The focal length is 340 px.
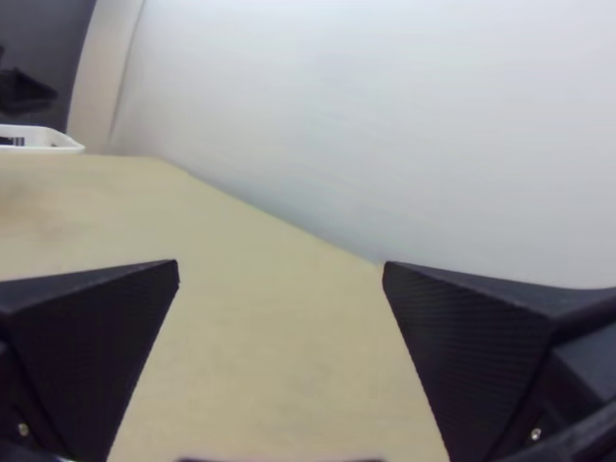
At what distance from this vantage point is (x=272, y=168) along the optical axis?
76.0 centimetres

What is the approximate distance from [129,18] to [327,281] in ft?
4.164

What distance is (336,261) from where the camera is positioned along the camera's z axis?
0.580m

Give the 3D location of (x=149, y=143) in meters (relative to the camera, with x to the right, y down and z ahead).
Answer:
(-0.508, -0.272, 0.974)

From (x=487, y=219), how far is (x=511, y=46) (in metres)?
0.326

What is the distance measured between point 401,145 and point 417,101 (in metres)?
0.090

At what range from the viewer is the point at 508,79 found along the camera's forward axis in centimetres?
49.4

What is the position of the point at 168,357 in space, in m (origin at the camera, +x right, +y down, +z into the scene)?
(-0.115, 0.110, 0.255)

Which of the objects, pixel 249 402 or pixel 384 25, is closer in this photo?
pixel 249 402

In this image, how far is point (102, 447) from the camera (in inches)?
2.36

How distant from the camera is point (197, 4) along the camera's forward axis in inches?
32.22

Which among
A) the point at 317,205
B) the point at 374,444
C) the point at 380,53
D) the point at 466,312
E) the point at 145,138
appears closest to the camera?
the point at 466,312

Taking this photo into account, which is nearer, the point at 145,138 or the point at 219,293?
the point at 219,293

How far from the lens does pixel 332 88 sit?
66.4 cm

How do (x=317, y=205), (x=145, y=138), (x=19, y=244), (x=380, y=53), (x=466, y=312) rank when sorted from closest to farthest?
(x=466, y=312), (x=19, y=244), (x=380, y=53), (x=317, y=205), (x=145, y=138)

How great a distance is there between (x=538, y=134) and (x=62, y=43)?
1865 mm

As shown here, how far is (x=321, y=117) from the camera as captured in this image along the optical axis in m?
0.687

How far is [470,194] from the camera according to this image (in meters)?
0.564

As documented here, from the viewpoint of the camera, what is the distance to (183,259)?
0.424m

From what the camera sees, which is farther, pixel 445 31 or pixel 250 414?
pixel 445 31

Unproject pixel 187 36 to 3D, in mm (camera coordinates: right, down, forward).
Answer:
(-361, -580, 852)

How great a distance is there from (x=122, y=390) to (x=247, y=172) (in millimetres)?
751

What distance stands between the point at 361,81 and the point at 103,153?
104.7 centimetres
